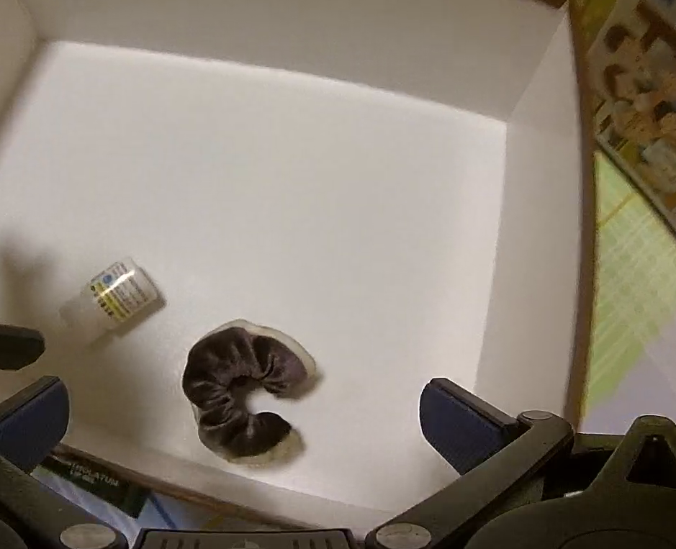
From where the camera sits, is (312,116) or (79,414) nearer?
(79,414)

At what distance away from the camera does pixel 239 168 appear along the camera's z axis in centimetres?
30.5

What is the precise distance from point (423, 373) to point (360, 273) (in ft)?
0.208

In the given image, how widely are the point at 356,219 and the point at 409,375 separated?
0.297ft

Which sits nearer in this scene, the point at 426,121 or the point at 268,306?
the point at 268,306

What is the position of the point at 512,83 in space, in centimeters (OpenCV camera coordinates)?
(10.5, -10.8, 29.0)

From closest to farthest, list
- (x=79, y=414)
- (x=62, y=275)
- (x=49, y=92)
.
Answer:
(x=79, y=414)
(x=62, y=275)
(x=49, y=92)

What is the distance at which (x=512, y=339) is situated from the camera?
240 millimetres

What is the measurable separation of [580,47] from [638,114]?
9.9 centimetres

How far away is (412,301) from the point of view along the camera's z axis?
0.288 metres

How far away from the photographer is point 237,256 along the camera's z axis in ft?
0.945

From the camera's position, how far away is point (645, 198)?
12.56 inches

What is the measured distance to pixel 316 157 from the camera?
0.310m

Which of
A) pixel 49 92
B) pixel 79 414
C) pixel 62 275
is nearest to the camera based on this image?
pixel 79 414

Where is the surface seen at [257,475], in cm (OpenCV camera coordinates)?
(-3.7, 10.0, 25.2)

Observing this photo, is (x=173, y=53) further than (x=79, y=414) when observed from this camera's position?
Yes

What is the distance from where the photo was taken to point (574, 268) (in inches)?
7.40

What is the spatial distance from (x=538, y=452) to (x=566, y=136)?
0.577 ft

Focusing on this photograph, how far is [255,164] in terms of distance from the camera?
1.003 ft

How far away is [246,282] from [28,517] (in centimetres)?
23.0

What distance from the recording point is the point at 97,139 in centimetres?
30.5

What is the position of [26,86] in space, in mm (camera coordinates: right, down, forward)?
(-214, -133, 314)

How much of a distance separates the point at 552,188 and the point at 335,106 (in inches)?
5.92
